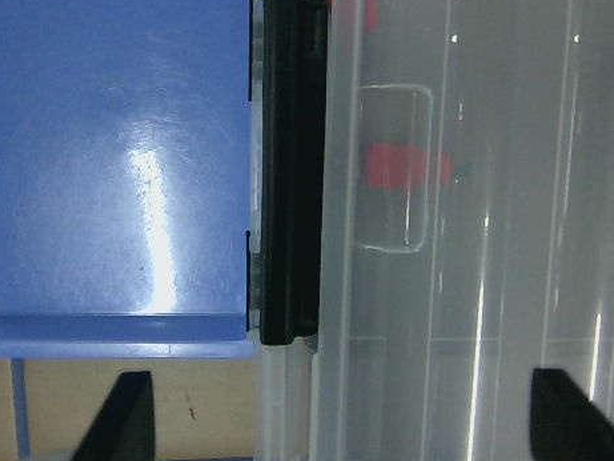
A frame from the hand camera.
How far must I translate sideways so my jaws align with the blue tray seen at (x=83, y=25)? Seen from the wrist camera, the blue tray seen at (x=83, y=25) is offset from the fingertips by 6.9in to the left.
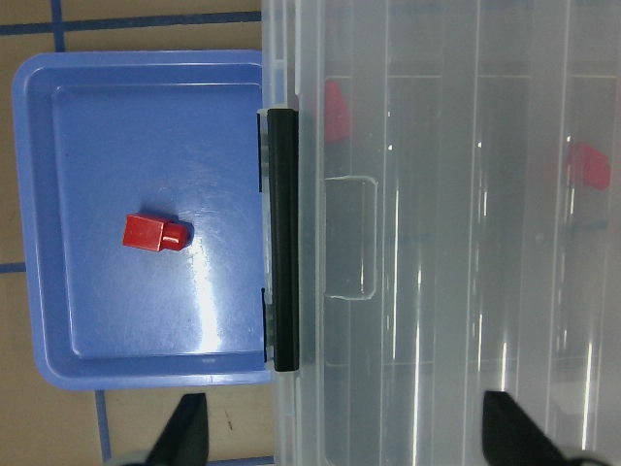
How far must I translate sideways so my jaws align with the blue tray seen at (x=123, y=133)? Seen from the wrist camera, the blue tray seen at (x=123, y=133) is offset from the fingertips by 8.1in to the left.
